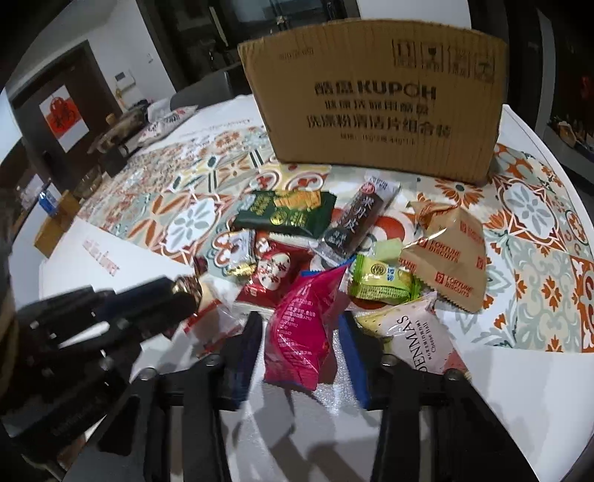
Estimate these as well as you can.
<question>What depth does the camera see the spot at pixel (287, 228) at? Roughly is fine. Answer in a sentence.</question>
<answer>The camera depth at the spot at pixel (287, 228) is 185 mm.</answer>
<question>What's the distance to the spot at pixel (280, 61) from the camera position? Roughly is fine. Answer in a sentence.</question>
<answer>The distance between the lens and the spot at pixel (280, 61) is 143 mm.</answer>
<question>Kindly provide the distance between the spot at pixel (287, 228) and the spot at pixel (322, 82). Roughly is fine. Answer in a sentence.</question>
<answer>The vector from the spot at pixel (287, 228) to the spot at pixel (322, 82) has a length of 131 mm.</answer>
<question>Which is farther away in this picture, the spot at pixel (334, 143) or the spot at pixel (287, 441)? Answer in a sentence.</question>
<answer>In terms of distance to the camera, between the spot at pixel (334, 143) and the spot at pixel (287, 441) the larger belongs to the spot at pixel (334, 143).</answer>
<question>Checking: how far is the spot at pixel (322, 82) from my camera right now? Roughly is fine. Answer in a sentence.</question>
<answer>Measured from the camera, the spot at pixel (322, 82) is 152 mm away.</answer>
